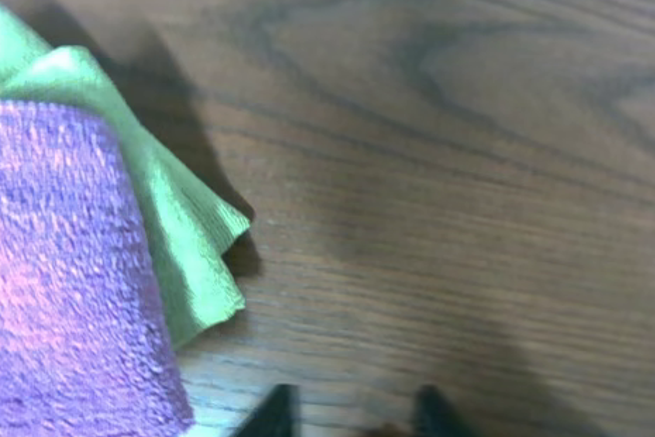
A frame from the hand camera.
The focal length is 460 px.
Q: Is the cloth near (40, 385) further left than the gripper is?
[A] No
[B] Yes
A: B
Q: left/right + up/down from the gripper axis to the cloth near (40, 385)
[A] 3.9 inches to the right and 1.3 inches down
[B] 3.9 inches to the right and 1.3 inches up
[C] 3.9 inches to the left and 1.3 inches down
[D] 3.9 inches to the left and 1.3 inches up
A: C
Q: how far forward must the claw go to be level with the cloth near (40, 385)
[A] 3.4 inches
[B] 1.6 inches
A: B
